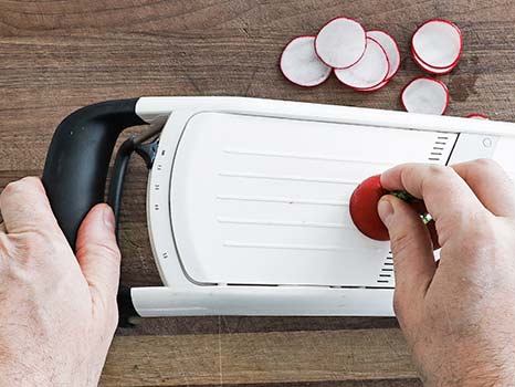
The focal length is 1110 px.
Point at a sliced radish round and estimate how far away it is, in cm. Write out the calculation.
Pixel: (366, 68)
Edges: (345, 84), (386, 53)
Size in pixels = √((386 − 345)² + (84 − 53)²) = 51 px
Actual size ≈ 3.9 cm
Depth = focal length × actual size / size in pixels = 1110 × 3.9 / 51 = 84.9 cm
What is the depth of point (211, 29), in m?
0.851
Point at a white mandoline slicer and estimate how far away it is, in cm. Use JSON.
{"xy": [295, 199], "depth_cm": 72.4}
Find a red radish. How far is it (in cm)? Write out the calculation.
Pixel: (368, 209)
Edges: (366, 179), (371, 238)
Size in pixels = √((371 − 366)² + (238 − 179)²) = 59 px
Actual size ≈ 3.7 cm
Depth = focal length × actual size / size in pixels = 1110 × 3.7 / 59 = 69.6 cm
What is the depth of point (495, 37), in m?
0.873
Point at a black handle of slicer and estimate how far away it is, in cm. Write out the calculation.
Pixel: (86, 169)
Edges: (86, 107), (122, 324)
Size in pixels = √((122 − 86)² + (324 − 107)²) = 220 px
Actual size ≈ 14.0 cm
Depth = focal length × actual size / size in pixels = 1110 × 14.0 / 220 = 70.6 cm
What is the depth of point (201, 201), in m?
0.716
